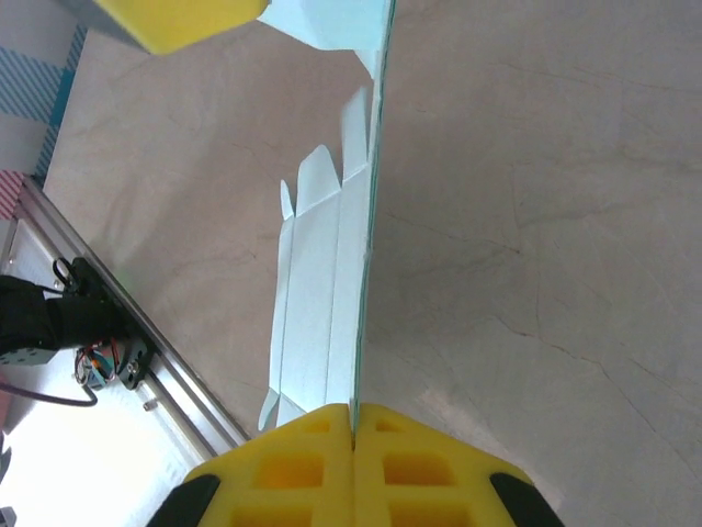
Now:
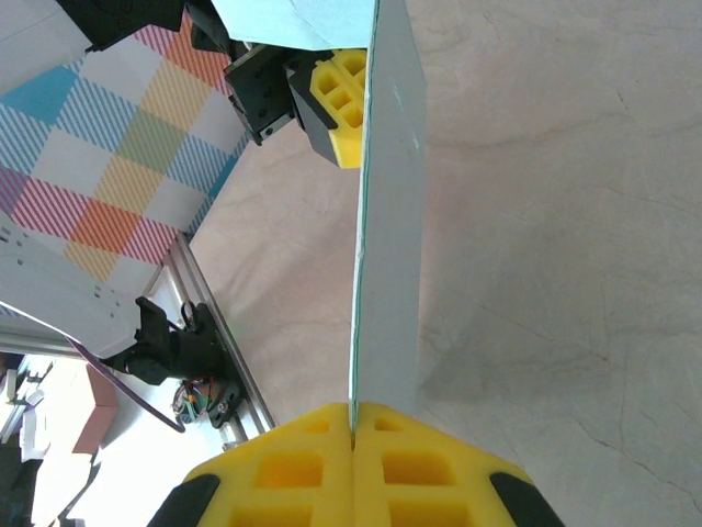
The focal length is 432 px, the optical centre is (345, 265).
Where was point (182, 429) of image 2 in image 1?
[93, 401]
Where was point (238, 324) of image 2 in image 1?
[127, 274]
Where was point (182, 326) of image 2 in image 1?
[61, 288]
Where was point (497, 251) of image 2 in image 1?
[398, 152]
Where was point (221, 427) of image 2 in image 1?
[136, 387]
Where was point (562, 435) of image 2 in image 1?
[484, 333]
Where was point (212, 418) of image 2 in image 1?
[124, 381]
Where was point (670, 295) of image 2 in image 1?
[576, 177]
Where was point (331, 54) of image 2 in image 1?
out of view
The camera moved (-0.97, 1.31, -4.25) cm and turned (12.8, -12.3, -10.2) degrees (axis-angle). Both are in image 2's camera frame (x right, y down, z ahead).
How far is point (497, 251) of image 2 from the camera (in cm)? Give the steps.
Same point in image 1: (398, 152)
Lens distortion: small
Corrected for the turn = (398, 152) rotated by (-12.8, 12.3, 10.2) degrees = (504, 267)
Disparity in y = 267 - 251 = 16 px
Pixels from centre = 267 - 265 = 2 px
Depth = (focal length * move down - pixels from centre * move ahead) / disparity = (432 * 1.31 - 2 * (-4.25)) / 16 = (565.92 - (-8.5)) / 16 = 574.42 / 16 = 35.9 cm
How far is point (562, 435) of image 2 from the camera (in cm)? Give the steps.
Same point in image 1: (484, 333)
Lens distortion: small
Corrected for the turn = (484, 333) rotated by (-12.8, 12.3, 10.2) degrees = (584, 488)
Disparity in y = 488 - 435 = 53 px
Pixels from centre = 488 - 265 = 223 px
Depth = (focal length * move down - pixels from centre * move ahead) / disparity = (432 * 1.31 - 223 * (-4.25)) / 53 = (565.92 - (-947.75)) / 53 = 1513.67 / 53 = 28.6 cm
